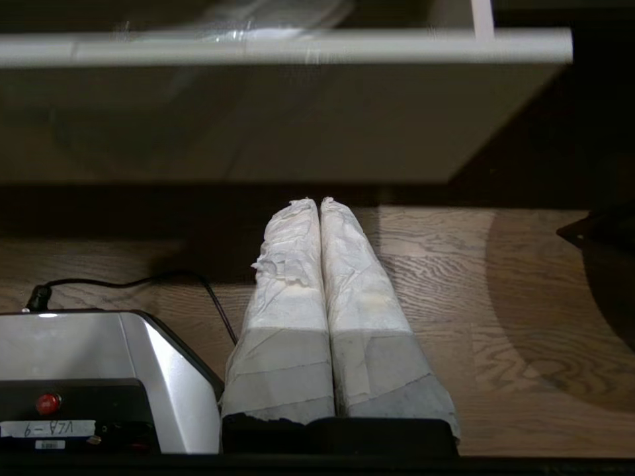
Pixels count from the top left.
**Is pixel (43, 360) further back in the scene than pixel (621, 315)?
(A) Yes (B) No**
B

**How far off is pixel (16, 297) from whoever took this picture?
(A) 54 centimetres (B) 79 centimetres**
B

**please estimate depth for pixel (513, 198)
(A) 89 centimetres (B) 55 centimetres (C) 34 centimetres**
A

**depth of pixel (153, 415)
(A) 109 centimetres (B) 53 centimetres**
B

**Depth reading at pixel (519, 311)?
(A) 84 centimetres (B) 19 centimetres (C) 40 centimetres**
A

